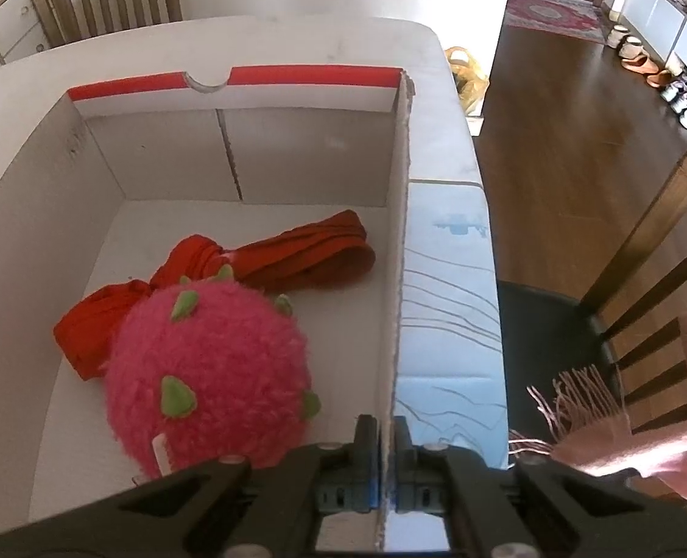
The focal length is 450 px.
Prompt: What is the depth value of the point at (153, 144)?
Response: 26.6 cm.

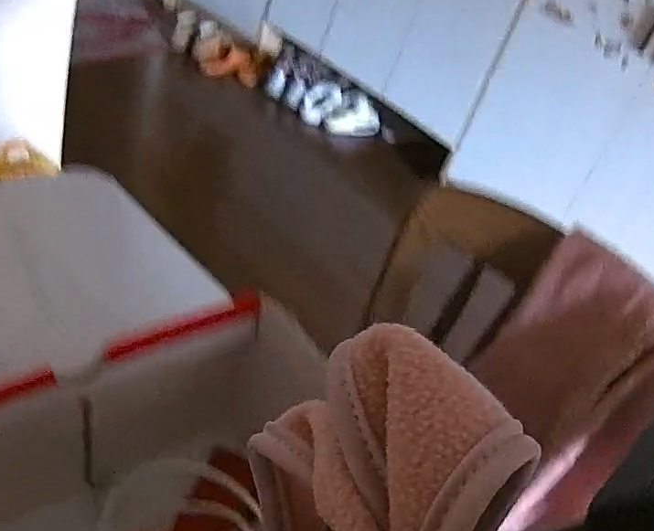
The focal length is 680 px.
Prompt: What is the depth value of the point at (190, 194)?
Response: 186.7 cm.

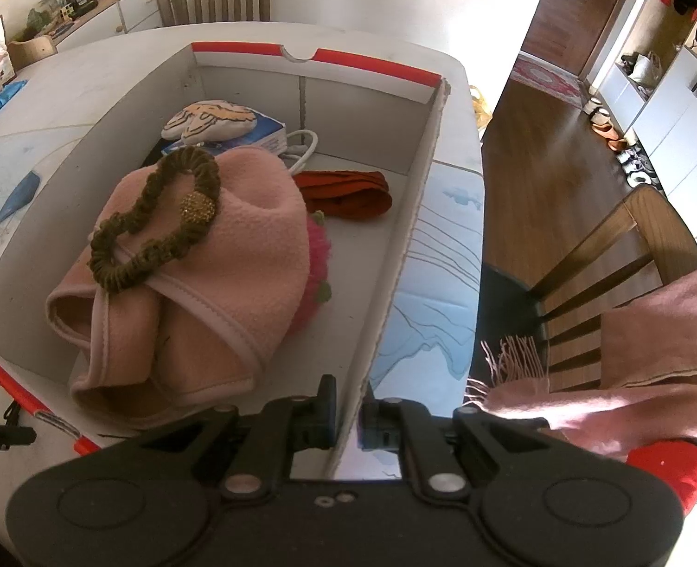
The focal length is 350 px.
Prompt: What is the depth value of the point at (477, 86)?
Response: 107.6 cm.

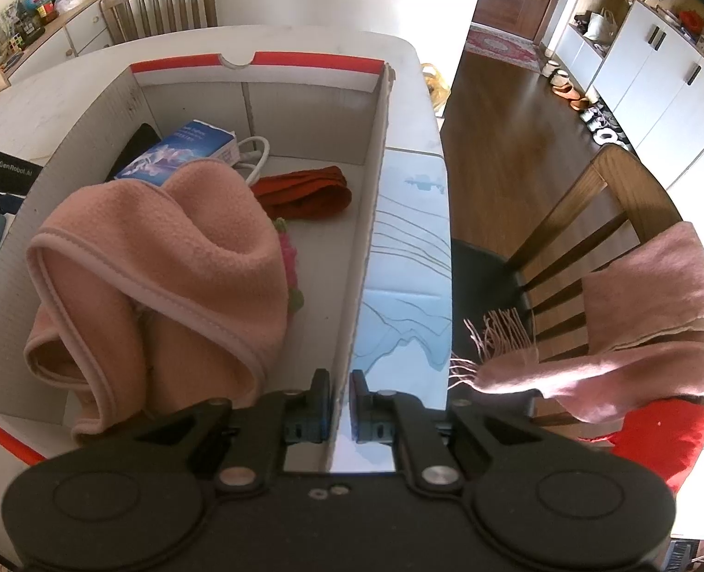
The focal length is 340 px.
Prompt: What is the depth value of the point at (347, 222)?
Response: 26.0 cm.

